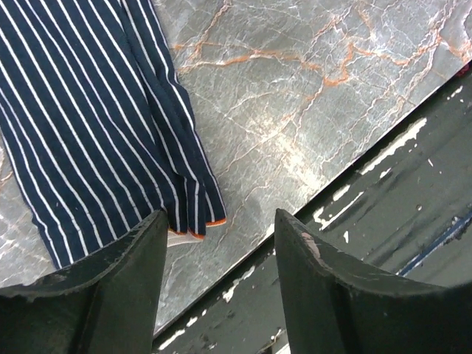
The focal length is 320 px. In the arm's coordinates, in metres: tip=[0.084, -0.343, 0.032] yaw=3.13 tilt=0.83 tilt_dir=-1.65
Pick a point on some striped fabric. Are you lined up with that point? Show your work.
Striped fabric: at (87, 97)
Going straight down, the gripper lands at: (217, 211)
Error right in the picture ≈ -0.066 m
Error up in the picture ≈ 0.059 m
Picture right, in the arm's axes = (cos(yaw), sin(yaw)) = (cos(3.13), sin(3.13)) = (-1.000, 0.012)
Picture up, in the arm's axes = (-sin(yaw), cos(yaw)) = (-0.012, -1.000)
Move = error right × picture right + error up × picture up = -0.066 × (-1.000, 0.012) + 0.059 × (-0.012, -1.000) = (0.065, -0.060) m
Goal = tip + move = (0.084, -0.343) + (0.065, -0.060) = (0.149, -0.403) m
Length of the move = √(0.065² + (-0.060)²) = 0.088 m
Lined up (within 0.02 m)? 0.088 ≥ 0.02, so no
